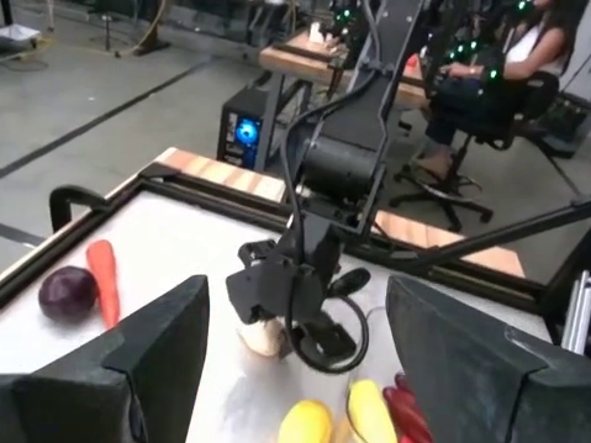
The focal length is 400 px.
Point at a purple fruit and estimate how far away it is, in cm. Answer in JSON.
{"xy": [69, 289], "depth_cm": 46.6}
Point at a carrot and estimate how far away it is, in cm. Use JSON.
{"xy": [100, 254], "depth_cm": 54.7}
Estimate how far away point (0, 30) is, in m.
3.686
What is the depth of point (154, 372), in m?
0.068
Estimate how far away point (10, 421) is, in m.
0.037
